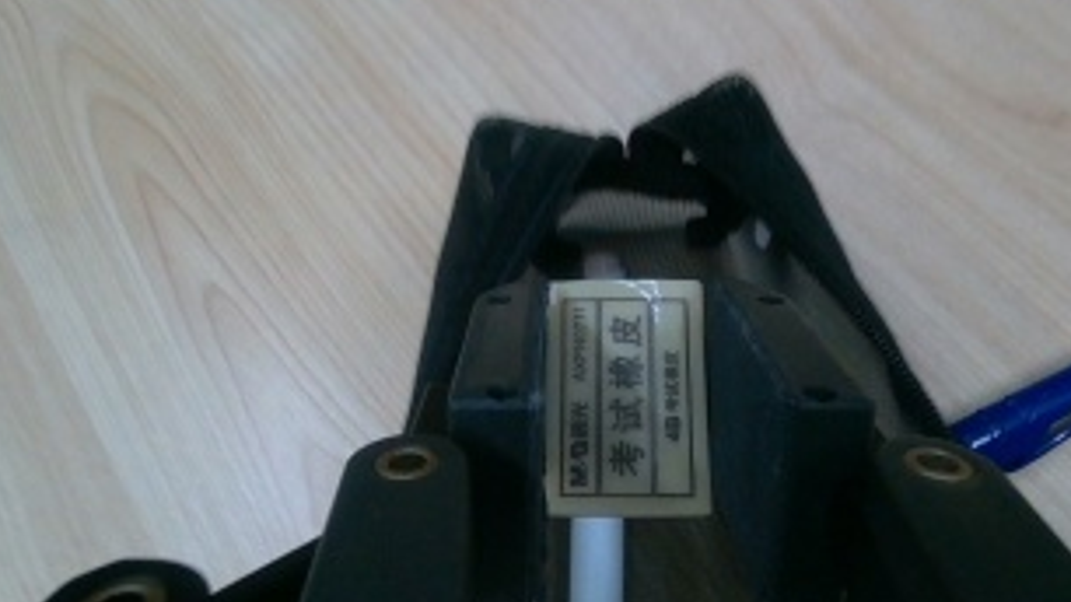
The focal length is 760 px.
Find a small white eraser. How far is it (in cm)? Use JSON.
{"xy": [628, 372], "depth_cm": 10.0}
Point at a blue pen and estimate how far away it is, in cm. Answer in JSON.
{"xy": [1020, 425], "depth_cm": 17.8}
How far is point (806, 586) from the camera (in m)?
0.078
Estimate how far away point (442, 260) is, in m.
0.150
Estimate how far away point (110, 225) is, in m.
0.236
